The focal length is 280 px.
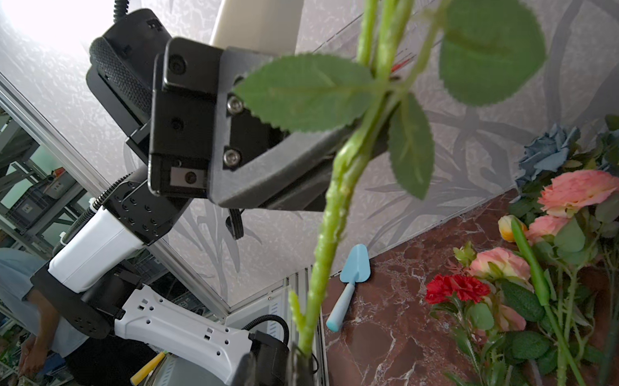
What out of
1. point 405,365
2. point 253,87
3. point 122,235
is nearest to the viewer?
point 253,87

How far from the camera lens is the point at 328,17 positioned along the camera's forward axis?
1.692 ft

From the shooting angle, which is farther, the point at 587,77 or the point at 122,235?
the point at 587,77

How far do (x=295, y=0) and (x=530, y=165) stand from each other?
475 mm

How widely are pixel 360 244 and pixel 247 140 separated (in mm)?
630

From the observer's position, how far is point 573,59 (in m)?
0.568

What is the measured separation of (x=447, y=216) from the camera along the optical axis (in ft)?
2.270

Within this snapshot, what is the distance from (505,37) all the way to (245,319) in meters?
0.766

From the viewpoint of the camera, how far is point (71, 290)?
303 millimetres

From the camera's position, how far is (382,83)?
72mm

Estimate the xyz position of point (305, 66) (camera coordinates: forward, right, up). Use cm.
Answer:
(6.9, -0.2, 2.8)

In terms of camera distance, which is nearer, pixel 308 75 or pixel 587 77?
pixel 308 75

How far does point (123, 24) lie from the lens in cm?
16.6

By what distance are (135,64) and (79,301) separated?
31.0 centimetres

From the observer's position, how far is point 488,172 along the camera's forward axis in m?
0.652

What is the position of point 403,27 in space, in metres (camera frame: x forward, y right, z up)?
(0.069, 0.021, 0.035)

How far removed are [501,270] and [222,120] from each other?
1.456 ft

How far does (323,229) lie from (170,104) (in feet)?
0.293

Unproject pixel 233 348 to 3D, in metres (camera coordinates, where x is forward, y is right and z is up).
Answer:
(0.387, -0.111, -0.212)

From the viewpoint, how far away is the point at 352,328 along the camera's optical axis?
534 millimetres

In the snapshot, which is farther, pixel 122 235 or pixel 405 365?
pixel 405 365

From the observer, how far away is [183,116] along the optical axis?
0.124 m

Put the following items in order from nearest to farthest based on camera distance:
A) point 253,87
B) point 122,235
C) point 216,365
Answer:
point 253,87
point 122,235
point 216,365
